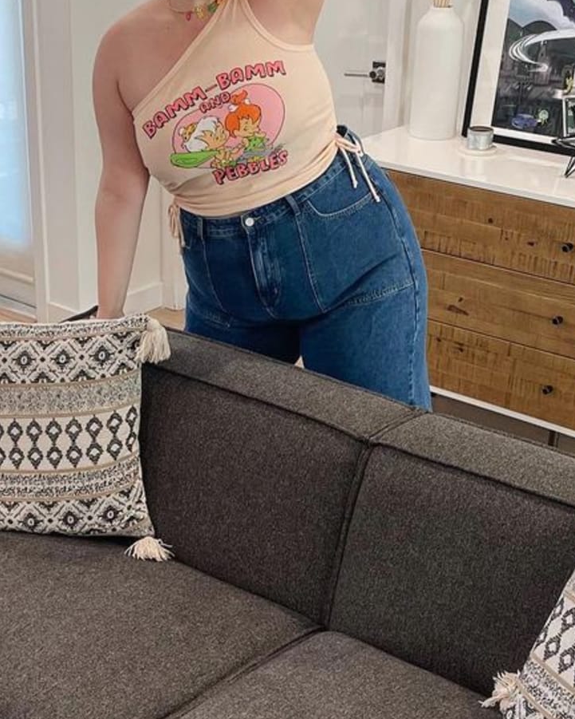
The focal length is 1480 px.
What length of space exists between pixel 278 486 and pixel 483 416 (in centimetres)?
179

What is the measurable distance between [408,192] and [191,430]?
1434 millimetres

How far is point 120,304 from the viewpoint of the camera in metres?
2.82

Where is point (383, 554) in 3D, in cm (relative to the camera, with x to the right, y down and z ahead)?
(16, 32, 241)

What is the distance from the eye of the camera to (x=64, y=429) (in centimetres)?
265

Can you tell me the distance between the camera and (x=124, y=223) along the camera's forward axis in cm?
272

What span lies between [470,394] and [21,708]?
2022 mm

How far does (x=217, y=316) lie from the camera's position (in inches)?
112

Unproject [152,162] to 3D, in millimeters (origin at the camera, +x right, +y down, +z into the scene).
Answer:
(-233, -336, 2562)

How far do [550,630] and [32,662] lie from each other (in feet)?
2.65

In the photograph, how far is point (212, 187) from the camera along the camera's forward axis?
2532 millimetres

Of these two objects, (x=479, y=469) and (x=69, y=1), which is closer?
(x=479, y=469)

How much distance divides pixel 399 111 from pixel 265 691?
2.43m

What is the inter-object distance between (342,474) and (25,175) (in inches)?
109

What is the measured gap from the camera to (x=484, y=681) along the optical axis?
2.30 m

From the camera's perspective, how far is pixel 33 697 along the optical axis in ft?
7.31

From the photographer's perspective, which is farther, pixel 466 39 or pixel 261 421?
pixel 466 39

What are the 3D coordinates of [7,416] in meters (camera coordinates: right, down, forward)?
(-0.51, 0.10, 2.66)

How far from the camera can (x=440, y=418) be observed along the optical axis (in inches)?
100

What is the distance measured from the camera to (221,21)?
2.43 metres

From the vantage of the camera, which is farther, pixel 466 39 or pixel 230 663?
pixel 466 39
